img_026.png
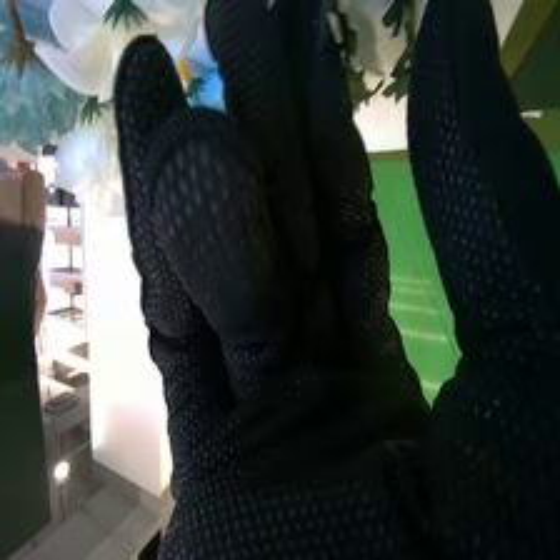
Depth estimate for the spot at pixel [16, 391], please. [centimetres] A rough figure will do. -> The estimated depth of the spot at pixel [16, 391] from the camera is 60 cm.
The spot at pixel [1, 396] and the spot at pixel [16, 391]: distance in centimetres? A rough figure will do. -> The estimated distance from the spot at pixel [16, 391] to the spot at pixel [1, 396] is 2 cm.
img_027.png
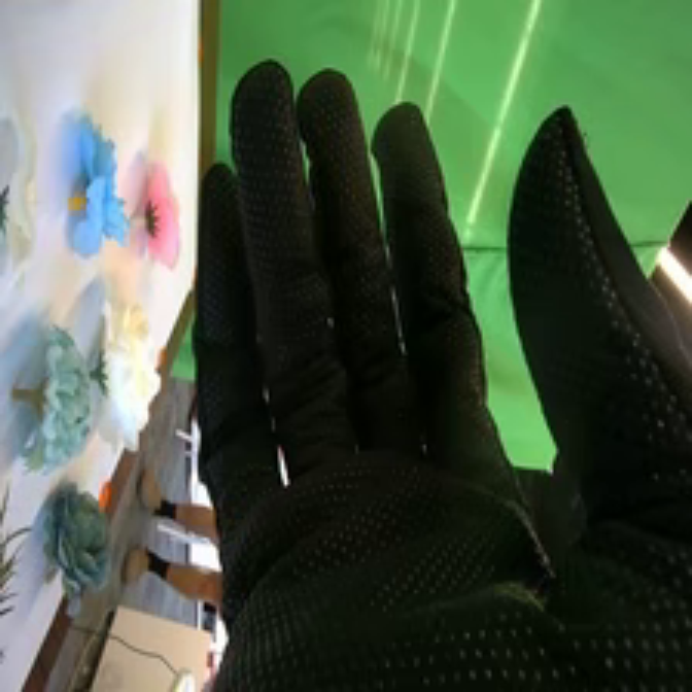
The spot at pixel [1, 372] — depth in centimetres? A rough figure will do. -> Looking through the camera, the spot at pixel [1, 372] is about 21 cm away.
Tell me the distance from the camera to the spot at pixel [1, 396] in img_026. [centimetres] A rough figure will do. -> The spot at pixel [1, 396] in img_026 is at a depth of 58 cm.
